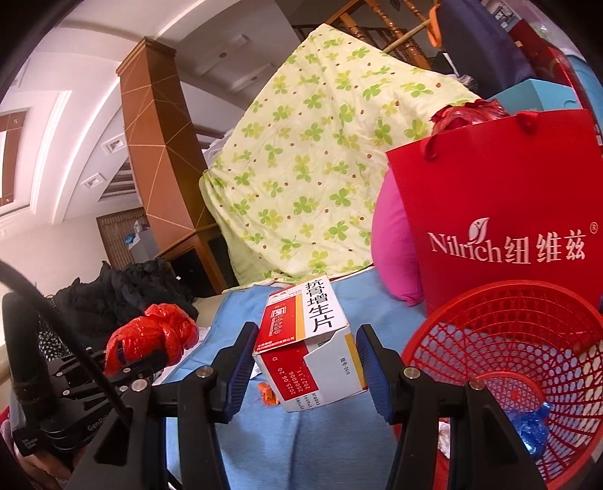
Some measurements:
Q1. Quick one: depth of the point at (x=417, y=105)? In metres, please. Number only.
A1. 0.476

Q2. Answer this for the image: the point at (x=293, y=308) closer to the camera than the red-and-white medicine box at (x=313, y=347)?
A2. No

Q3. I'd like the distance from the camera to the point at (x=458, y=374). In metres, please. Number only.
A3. 0.221

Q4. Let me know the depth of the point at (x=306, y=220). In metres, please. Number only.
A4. 1.148

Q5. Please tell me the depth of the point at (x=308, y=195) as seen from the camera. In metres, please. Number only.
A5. 1.130

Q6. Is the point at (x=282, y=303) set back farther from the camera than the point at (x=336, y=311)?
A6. Yes

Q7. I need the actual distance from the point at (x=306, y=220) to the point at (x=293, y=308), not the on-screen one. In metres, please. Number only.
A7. 1.051

